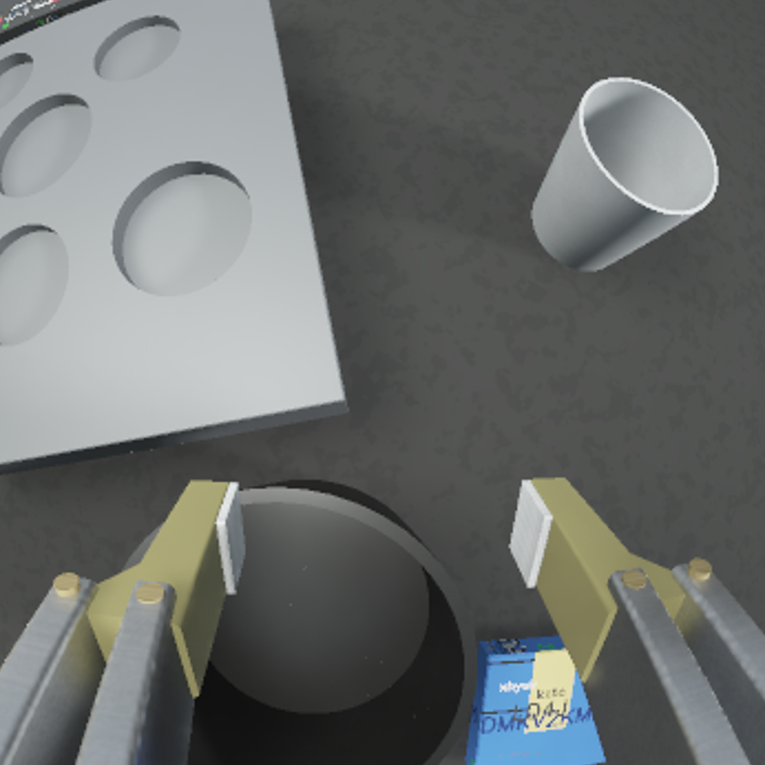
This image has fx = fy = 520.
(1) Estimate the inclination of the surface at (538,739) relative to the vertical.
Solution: 90°
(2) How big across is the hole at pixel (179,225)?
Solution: 2.1 inches
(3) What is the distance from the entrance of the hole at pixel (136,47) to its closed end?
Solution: 0.3 inches
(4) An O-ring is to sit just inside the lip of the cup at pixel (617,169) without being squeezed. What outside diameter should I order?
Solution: 2.2 inches
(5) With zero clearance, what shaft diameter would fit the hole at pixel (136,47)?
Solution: 1.7 inches
